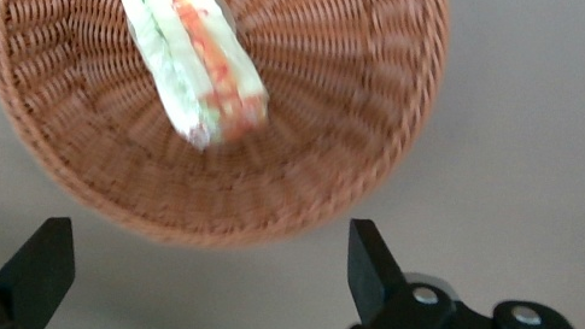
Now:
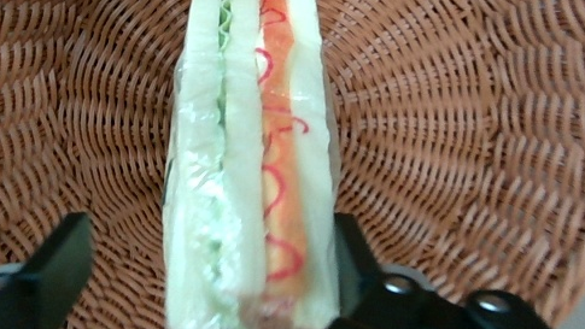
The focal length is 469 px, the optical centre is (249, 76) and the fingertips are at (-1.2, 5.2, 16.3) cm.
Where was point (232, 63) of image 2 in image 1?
[153, 6]
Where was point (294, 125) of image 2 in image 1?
[199, 14]
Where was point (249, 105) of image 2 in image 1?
[171, 19]
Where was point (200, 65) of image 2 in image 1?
[137, 16]
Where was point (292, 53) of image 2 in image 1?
out of view
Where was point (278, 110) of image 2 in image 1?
[187, 13]
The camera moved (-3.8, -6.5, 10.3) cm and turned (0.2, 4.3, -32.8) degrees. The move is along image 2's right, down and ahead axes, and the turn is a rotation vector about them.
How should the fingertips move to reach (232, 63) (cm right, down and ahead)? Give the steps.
In image 1: (153, 6)
Lens distortion: small
Corrected for the turn = (153, 6) rotated by (-0.2, -4.3, 32.8) degrees = (172, -45)
Parallax in y = -45 − 63 = -108 px
Pixels from centre = -45 − 76 = -121 px
Depth = (focal length × move down − pixels from centre × move ahead) / parallax = (469 × (-6.5) − (-121) × 10.3) / (-108) = (-3048.5 − (-1246.3)) / (-108) = -1802.2 / (-108) = 16.7 cm
Right of the camera = (x − centre x) × depth / focal length = (232 − 249) × 16.7 / 469 = -0.6 cm
Down from the camera = (y − centre y) × depth / focal length = (63 − 76) × 16.7 / 469 = -0.5 cm
From the fingertips = (right, down, depth) − fingertips = (-0.6, -0.5, 16.7) − (-1.2, 5.2, 16.3) = (0.6, -5.7, 0.4) cm
Between the fingers? no
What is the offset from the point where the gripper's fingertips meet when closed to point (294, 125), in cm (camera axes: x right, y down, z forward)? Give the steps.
In image 1: (199, 14)
Lens distortion: small
Corrected for the turn = (199, 14) rotated by (-0.2, -4.3, 32.8) degrees = (207, -12)
Parallax in y = -12 − 125 = -137 px
Pixels from centre = -12 − 76 = -88 px
Depth = (focal length × move down − pixels from centre × move ahead) / parallax = (469 × (-6.5) − (-88) × 10.3) / (-137) = (-3048.5 − (-906.4)) / (-137) = -2142.1 / (-137) = 15.6 cm
Right of the camera = (x − centre x) × depth / focal length = (294 − 249) × 15.6 / 469 = 1.5 cm
Down from the camera = (y − centre y) × depth / focal length = (125 − 76) × 15.6 / 469 = 1.6 cm
From the fingertips = (right, down, depth) − fingertips = (1.5, 1.6, 15.6) − (-1.2, 5.2, 16.3) = (2.7, -3.6, -0.7) cm
Between the fingers? no
